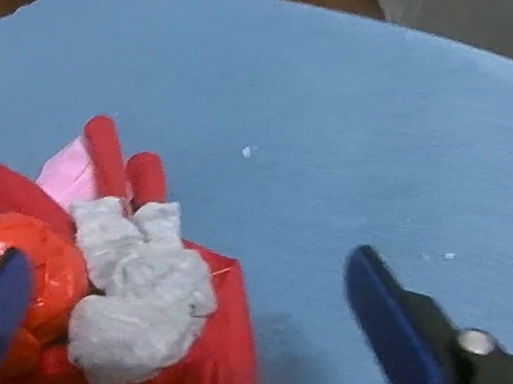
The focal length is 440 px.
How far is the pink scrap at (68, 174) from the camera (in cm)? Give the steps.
Actual span ≈ 2.7 cm
Edge pixels: (39, 186), (93, 165)
Span in pixels = sqrt((93 - 39)^2 + (186 - 165)^2) = 58 px
Depth = focal length * actual span / span in pixels = 440 * 2.7 / 58 = 20.5 cm
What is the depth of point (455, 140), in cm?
22.2
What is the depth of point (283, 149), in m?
0.23
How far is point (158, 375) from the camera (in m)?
0.13
